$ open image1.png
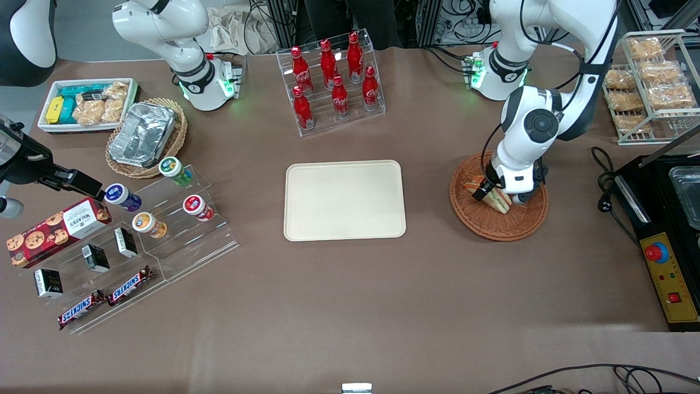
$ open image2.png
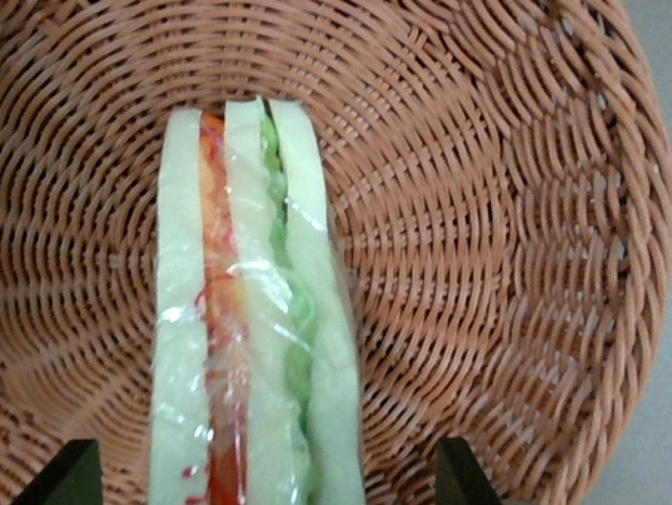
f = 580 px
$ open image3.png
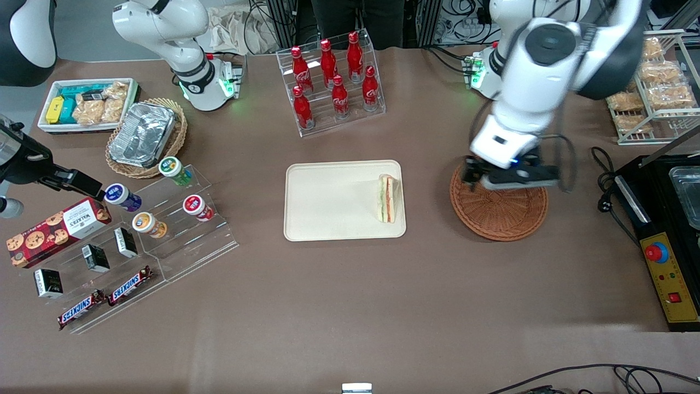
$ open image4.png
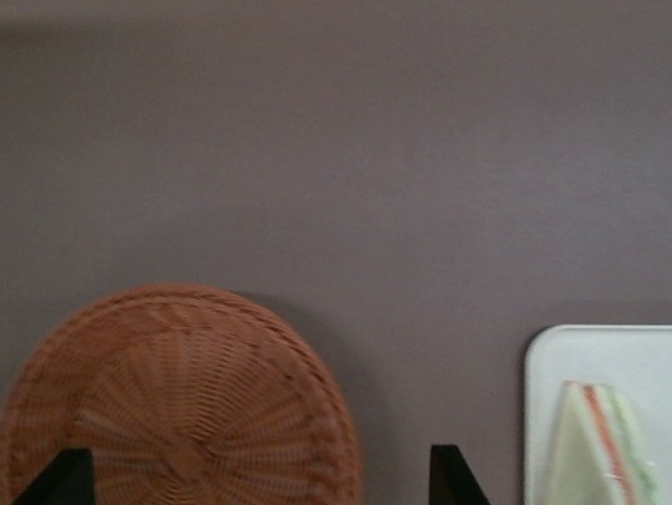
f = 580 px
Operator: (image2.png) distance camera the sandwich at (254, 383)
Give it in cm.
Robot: Looking through the camera, the sandwich at (254, 383) is about 13.3 cm away.
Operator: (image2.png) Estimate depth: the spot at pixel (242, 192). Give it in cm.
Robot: The z-distance from the camera to the spot at pixel (242, 192) is 16.8 cm.
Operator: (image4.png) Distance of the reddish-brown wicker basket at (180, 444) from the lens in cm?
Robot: In camera coordinates, the reddish-brown wicker basket at (180, 444) has a depth of 48.8 cm.
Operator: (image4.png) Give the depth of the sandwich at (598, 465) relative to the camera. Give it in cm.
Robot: The sandwich at (598, 465) is at a depth of 45.4 cm.
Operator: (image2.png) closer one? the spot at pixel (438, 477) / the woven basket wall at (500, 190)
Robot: Between the woven basket wall at (500, 190) and the spot at pixel (438, 477), the nearer to the camera turns out to be the spot at pixel (438, 477).
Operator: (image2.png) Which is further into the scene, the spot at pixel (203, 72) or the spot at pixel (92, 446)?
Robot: Given the spot at pixel (203, 72) and the spot at pixel (92, 446), the farther one from the lens is the spot at pixel (203, 72).
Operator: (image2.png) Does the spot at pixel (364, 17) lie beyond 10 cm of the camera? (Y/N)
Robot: Y.
